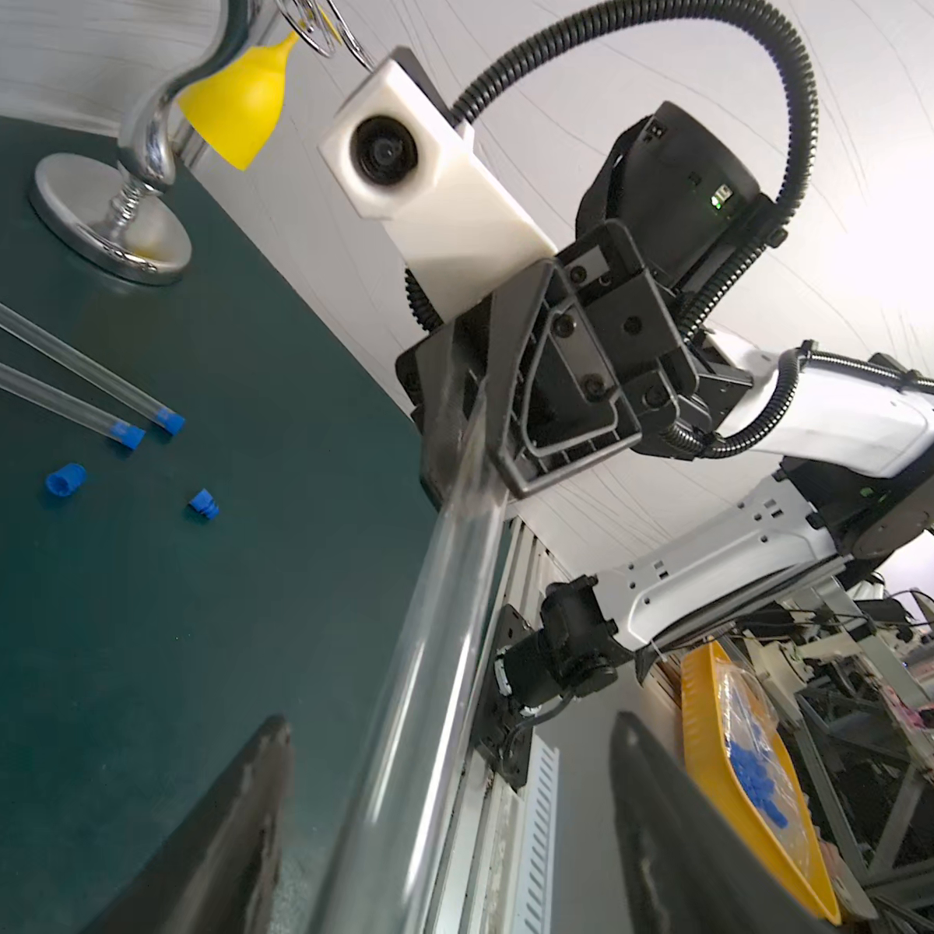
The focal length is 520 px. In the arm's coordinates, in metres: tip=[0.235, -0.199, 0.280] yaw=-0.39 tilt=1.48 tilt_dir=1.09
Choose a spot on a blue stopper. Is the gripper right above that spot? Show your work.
Blue stopper: at (64, 478)
Going straight down, the gripper lands: below the picture
Offset right in the picture ≈ -0.108 m
Offset up in the picture ≈ 0.229 m
Picture right, in the arm's axes = (cos(yaw), sin(yaw)) = (cos(-0.39), sin(-0.39)) = (0.925, -0.380)
Picture up, in the arm's axes = (-sin(yaw), cos(yaw)) = (0.380, 0.925)
Move = offset right × picture right + offset up × picture up = -0.108 × (0.925, -0.380) + 0.229 × (0.380, 0.925) = (-0.013, 0.253) m
New position = tip + move = (0.235, -0.199) + (-0.013, 0.253) = (0.222, 0.054) m
Distance to move = √((-0.013)² + 0.253²) = 0.253 m
Lined up (within 0.02 m)? 0.253 ≥ 0.02, so no
